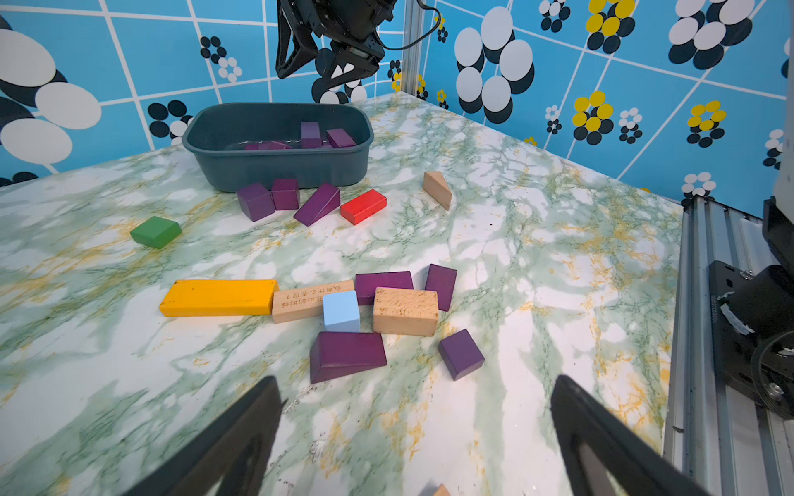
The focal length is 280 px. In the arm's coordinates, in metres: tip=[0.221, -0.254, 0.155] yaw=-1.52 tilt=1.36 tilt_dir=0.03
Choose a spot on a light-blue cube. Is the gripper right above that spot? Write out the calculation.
Light-blue cube: at (340, 304)
Where the gripper would land: (388, 493)
Gap right in the image ≈ -0.051 m
Gap up in the image ≈ 0.116 m
Image right, in the arm's axes = (cos(yaw), sin(yaw)) = (cos(-1.52), sin(-1.52)) = (0.051, -0.999)
Image up, in the arm's axes = (-sin(yaw), cos(yaw)) = (0.999, 0.051)
Move = gap right × image right + gap up × image up = -0.051 × (0.051, -0.999) + 0.116 × (0.999, 0.051) = (0.113, 0.057) m
New position = tip + move = (0.221, -0.254) + (0.113, 0.057) = (0.334, -0.197) m
Length of the move = √(0.113² + 0.057²) = 0.127 m
Lined up (within 0.02 m)? 0.127 ≥ 0.02, so no
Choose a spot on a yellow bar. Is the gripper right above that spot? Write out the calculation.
Yellow bar: at (194, 298)
Where the gripper would land: (388, 493)
Gap right in the image ≈ -0.185 m
Gap up in the image ≈ 0.121 m
Image right, in the arm's axes = (cos(yaw), sin(yaw)) = (cos(-1.52), sin(-1.52)) = (0.051, -0.999)
Image up, in the arm's axes = (-sin(yaw), cos(yaw)) = (0.999, 0.051)
Move = gap right × image right + gap up × image up = -0.185 × (0.051, -0.999) + 0.121 × (0.999, 0.051) = (0.111, 0.191) m
New position = tip + move = (0.221, -0.254) + (0.111, 0.191) = (0.332, -0.063) m
Length of the move = √(0.111² + 0.191²) = 0.221 m
Lined up (within 0.02 m)? 0.221 ≥ 0.02, so no
